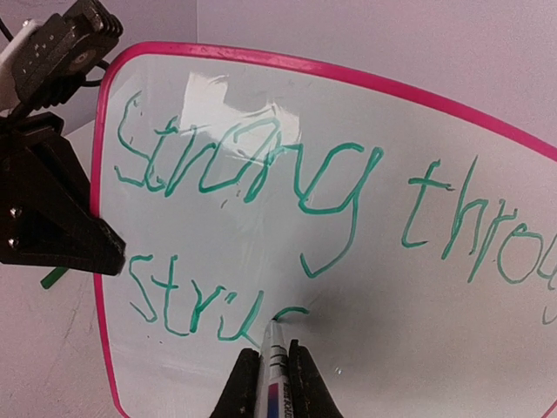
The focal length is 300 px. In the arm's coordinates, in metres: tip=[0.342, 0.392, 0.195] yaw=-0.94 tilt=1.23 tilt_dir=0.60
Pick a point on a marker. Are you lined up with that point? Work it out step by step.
Marker: at (275, 340)
Going straight down, the gripper lands at: (279, 359)
Gap right in the picture ≈ 0.000 m
Gap up in the picture ≈ 0.008 m
Picture right, in the arm's axes = (cos(yaw), sin(yaw)) = (cos(-0.94), sin(-0.94)) = (0.590, -0.808)
Picture up, in the arm's axes = (-sin(yaw), cos(yaw)) = (0.808, 0.590)
Move = gap right × picture right + gap up × picture up = 0.000 × (0.590, -0.808) + 0.008 × (0.808, 0.590) = (0.006, 0.005) m
Target = tip + move = (0.342, 0.392) + (0.006, 0.005) = (0.348, 0.397) m
Distance to move = √(0.006² + 0.005²) = 0.008 m
Lined up (within 0.02 m)? 0.008 < 0.02, so yes
